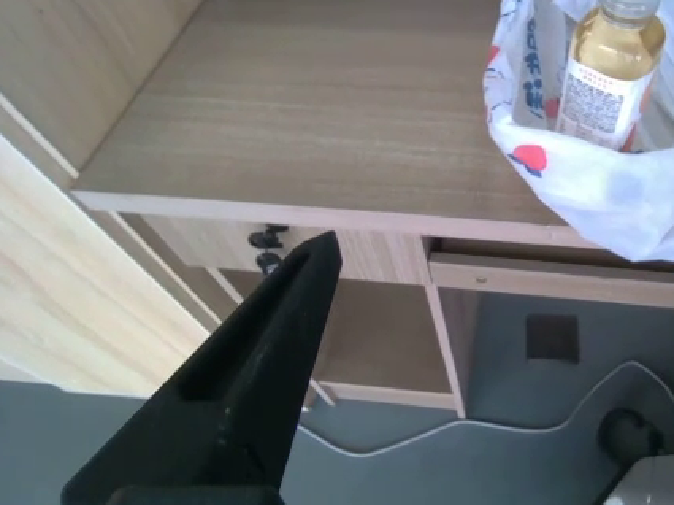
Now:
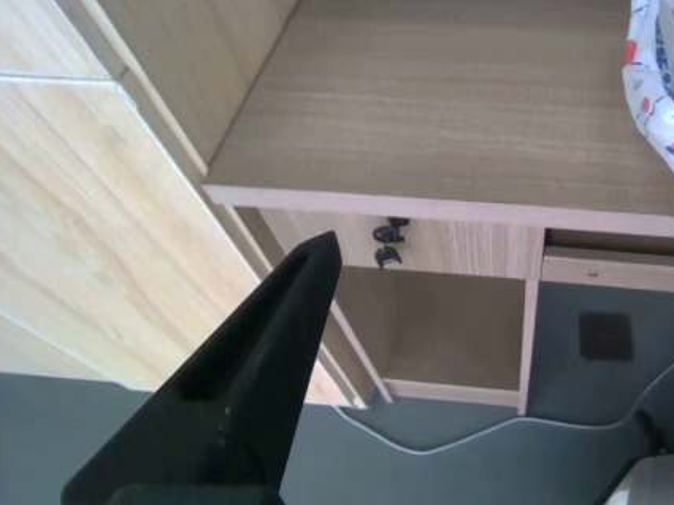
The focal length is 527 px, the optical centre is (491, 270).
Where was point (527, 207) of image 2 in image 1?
[391, 214]
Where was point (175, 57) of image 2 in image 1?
[29, 63]
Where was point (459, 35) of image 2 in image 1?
[354, 40]
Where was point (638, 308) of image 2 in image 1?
[583, 313]
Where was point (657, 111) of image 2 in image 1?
[493, 119]
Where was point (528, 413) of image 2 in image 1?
[469, 416]
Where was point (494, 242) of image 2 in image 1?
[375, 248]
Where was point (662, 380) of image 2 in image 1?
[604, 383]
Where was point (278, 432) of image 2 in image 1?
on the gripper
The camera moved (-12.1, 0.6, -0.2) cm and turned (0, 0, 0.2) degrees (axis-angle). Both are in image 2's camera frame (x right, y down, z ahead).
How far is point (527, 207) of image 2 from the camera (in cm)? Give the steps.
Match in image 1: (391, 214)
Lens distortion: small
Without the rotation = (391, 214) rotated by (0, 0, -0.2) degrees = (391, 214)
Disparity in x = 391 - 527 = -136 px
Pixels from centre = 391 - 491 = -100 px
Depth = (focal length * move right - pixels from centre * move ahead) / disparity = (527 * (-12.1) - (-100) * (-0.2)) / (-136) = (-6376.7 - 20) / (-136) = -6396.7 / (-136) = 47.0 cm
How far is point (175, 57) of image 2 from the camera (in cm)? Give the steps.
Match in image 1: (29, 63)
Lens distortion: small
Without the rotation = (29, 63) rotated by (0, 0, -0.2) degrees = (28, 65)
Disparity in x = 28 - 175 = -147 px
Pixels from centre = 28 - 491 = -463 px
Depth = (focal length * move right - pixels from centre * move ahead) / disparity = (527 * (-12.1) - (-463) * (-0.2)) / (-147) = (-6376.7 - 92.6) / (-147) = -6469.3 / (-147) = 44.0 cm
